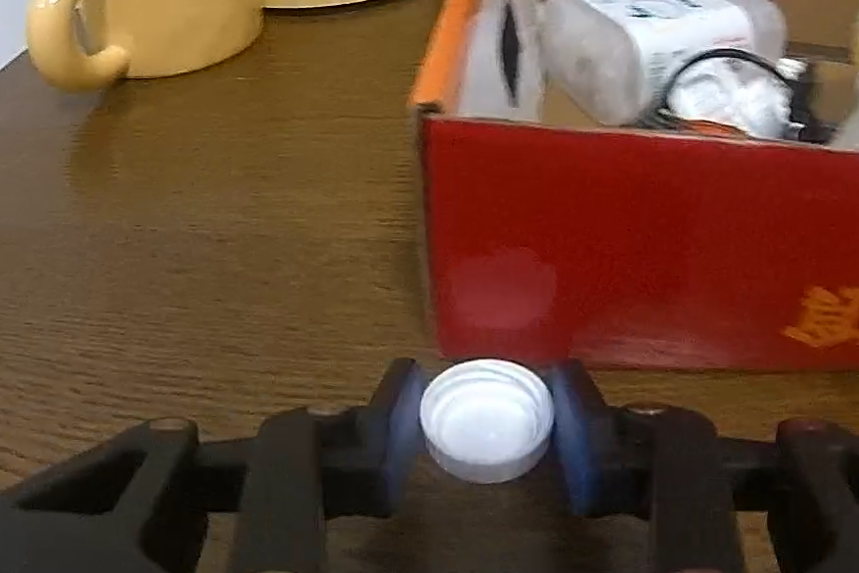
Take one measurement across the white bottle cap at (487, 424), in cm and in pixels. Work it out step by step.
True size ≈ 2.4 cm
Opposite edges: (487, 360), (487, 484)
Size in pixels = 484 − 360 = 124 px
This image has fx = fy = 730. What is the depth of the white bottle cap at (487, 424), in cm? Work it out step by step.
Depth = focal length × true size / size in pixels = 730 × 2.4 / 124 = 14.1 cm
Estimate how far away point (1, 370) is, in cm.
17.3
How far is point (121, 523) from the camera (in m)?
0.07
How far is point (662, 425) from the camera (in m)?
0.10
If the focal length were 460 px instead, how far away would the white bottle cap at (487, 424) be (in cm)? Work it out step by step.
Depth = focal length × true size / size in pixels = 460 × 2.4 / 124 = 8.9 cm
